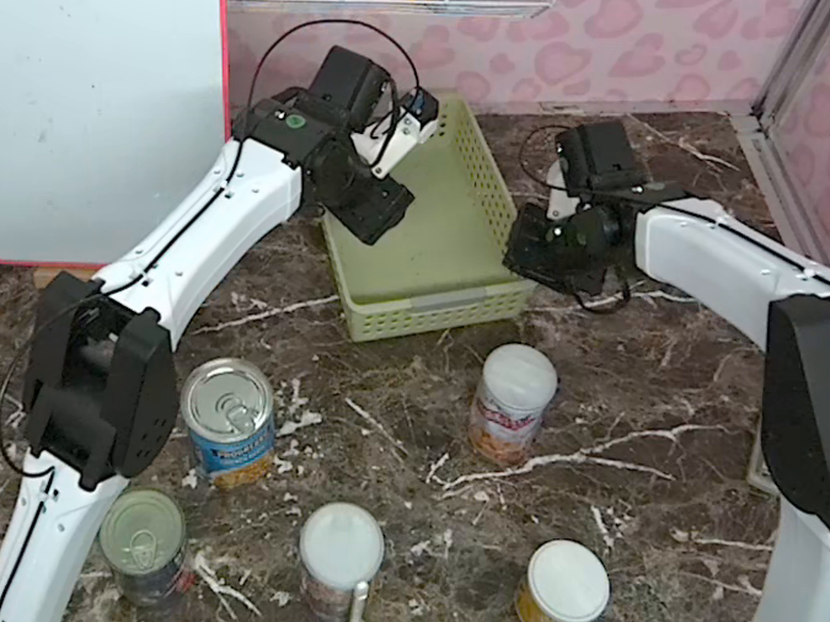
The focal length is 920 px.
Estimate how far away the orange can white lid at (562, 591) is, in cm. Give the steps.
Edge pixels: (514, 591), (610, 591)
Physical size ≈ 8.0 cm
Apparent size = 610 - 514 = 96 px
Distance from the camera = focal length × physical size / apparent size = 920 × 8.0 / 96 = 76.7 cm
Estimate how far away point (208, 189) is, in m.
0.68
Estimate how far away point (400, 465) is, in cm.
91.9
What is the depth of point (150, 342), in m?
0.58
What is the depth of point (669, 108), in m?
1.26
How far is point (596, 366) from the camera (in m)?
0.99
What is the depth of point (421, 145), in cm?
89.5
